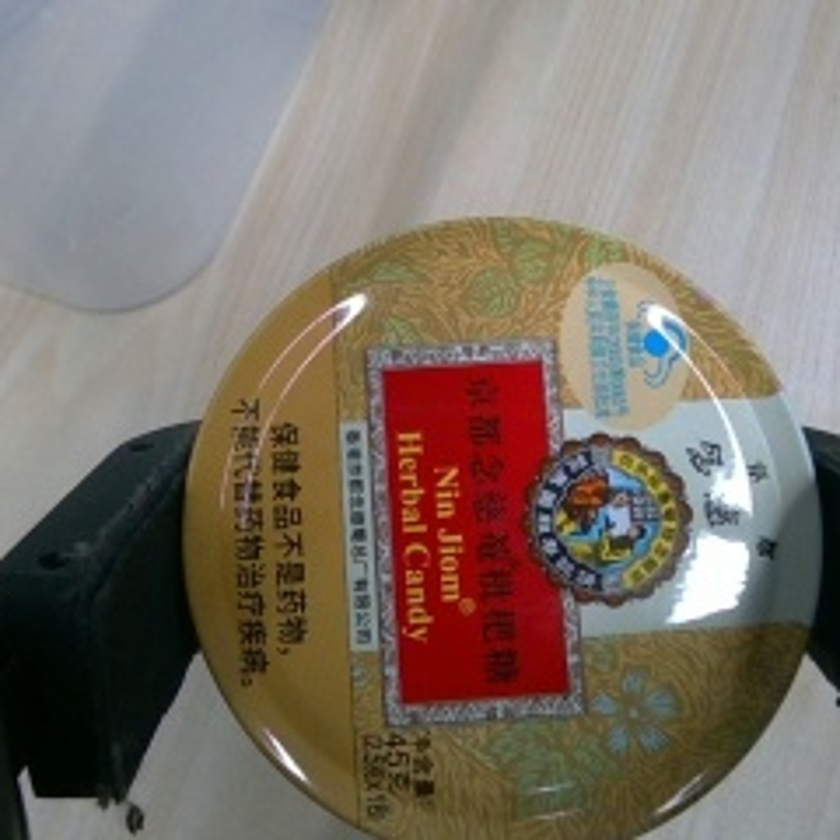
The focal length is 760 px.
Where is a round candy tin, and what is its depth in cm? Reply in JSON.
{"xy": [505, 537], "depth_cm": 7.6}
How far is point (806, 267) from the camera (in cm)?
18.5
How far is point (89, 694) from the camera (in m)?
0.07
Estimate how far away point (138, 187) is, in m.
0.19
